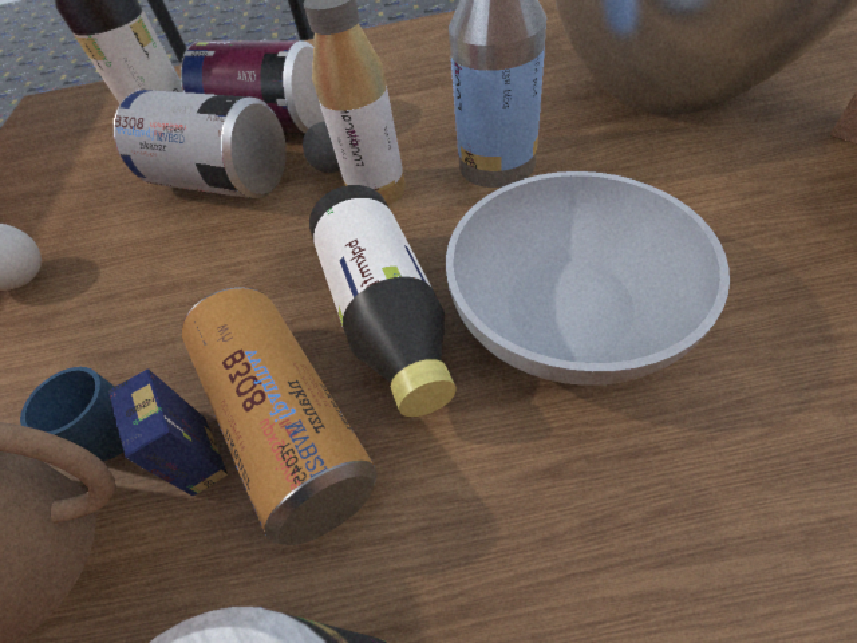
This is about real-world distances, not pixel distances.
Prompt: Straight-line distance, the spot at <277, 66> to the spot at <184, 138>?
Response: Approximately 0.10 m

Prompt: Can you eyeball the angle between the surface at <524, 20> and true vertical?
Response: Approximately 31 degrees

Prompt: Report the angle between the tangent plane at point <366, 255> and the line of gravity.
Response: Approximately 87 degrees

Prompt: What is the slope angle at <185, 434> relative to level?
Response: Approximately 90 degrees

